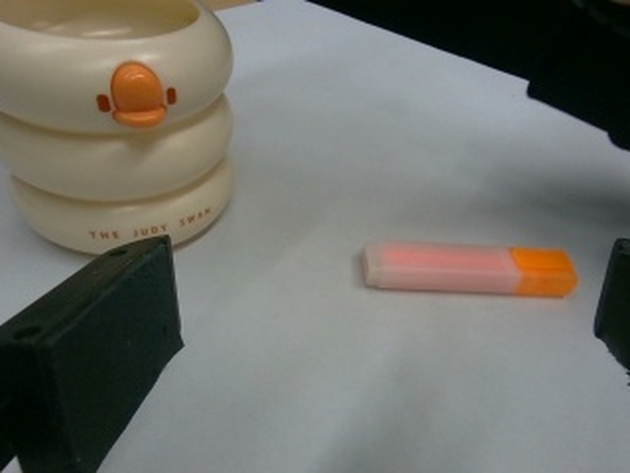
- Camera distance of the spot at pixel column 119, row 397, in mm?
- Somewhere near 72 millimetres.
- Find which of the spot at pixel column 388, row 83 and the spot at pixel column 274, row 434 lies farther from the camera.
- The spot at pixel column 388, row 83 is deeper.
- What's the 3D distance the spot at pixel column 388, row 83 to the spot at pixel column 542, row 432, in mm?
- About 332 millimetres, straight-line.
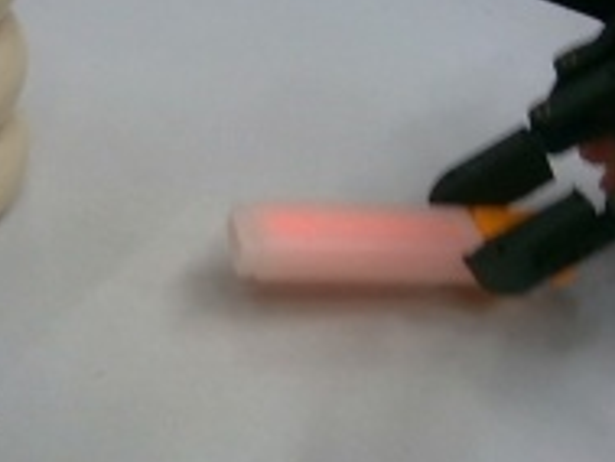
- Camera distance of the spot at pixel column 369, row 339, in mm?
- Somewhere near 228 millimetres.
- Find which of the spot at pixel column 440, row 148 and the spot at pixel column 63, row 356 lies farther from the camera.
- The spot at pixel column 440, row 148 is deeper.
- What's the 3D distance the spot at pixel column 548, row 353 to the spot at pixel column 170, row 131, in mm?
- About 165 millimetres, straight-line.
